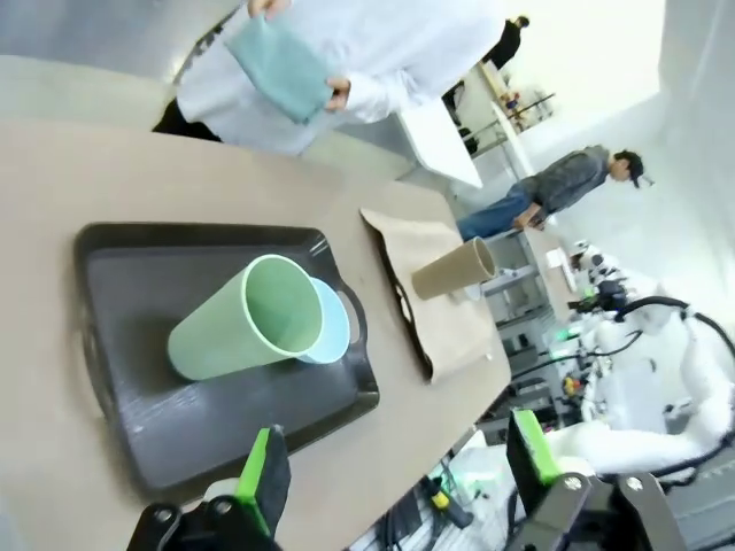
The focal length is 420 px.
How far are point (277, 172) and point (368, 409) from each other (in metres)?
0.394

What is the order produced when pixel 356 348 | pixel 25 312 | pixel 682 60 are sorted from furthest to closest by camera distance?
1. pixel 682 60
2. pixel 356 348
3. pixel 25 312

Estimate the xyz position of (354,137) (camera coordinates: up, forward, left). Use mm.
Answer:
(1008, 2800, 92)

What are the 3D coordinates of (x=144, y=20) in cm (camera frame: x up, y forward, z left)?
(132.0, 159.8, 112.7)

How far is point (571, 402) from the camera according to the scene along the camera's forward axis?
86.91 inches

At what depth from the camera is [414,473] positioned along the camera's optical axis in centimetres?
64.8

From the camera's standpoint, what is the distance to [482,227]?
276.0cm

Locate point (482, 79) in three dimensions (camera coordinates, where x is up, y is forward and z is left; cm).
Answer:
(197.8, 366.4, -113.1)

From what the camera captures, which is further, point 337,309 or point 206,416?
point 337,309

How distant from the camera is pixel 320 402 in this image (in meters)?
0.545

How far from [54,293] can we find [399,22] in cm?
63.9

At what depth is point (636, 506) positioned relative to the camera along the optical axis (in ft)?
0.234

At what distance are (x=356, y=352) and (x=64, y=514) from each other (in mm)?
451

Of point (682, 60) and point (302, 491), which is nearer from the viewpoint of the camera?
point (302, 491)

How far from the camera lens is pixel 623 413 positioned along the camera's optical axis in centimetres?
221.9

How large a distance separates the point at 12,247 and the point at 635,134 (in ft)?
15.184

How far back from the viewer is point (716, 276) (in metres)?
3.097

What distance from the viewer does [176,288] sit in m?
0.434

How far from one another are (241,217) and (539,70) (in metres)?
4.408

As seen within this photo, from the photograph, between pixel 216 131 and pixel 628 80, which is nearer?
pixel 216 131

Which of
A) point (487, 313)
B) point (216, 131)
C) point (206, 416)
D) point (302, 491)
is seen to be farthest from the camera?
point (487, 313)

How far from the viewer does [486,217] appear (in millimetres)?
2726

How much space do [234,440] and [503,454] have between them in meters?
0.817
